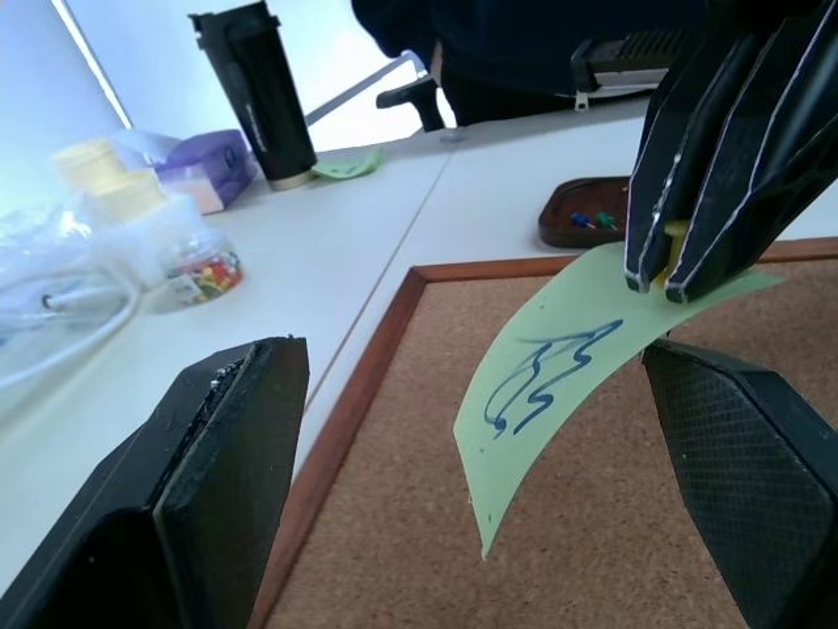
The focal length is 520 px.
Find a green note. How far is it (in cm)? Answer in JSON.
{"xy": [350, 169], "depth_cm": 62.5}
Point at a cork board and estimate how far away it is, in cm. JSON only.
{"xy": [597, 547], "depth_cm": 17.0}
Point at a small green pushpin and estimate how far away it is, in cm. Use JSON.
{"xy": [606, 222], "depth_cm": 34.1}
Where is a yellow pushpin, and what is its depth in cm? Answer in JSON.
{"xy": [676, 228], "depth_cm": 9.1}
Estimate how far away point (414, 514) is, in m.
0.20
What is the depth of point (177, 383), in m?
0.07
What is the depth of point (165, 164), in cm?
59.0
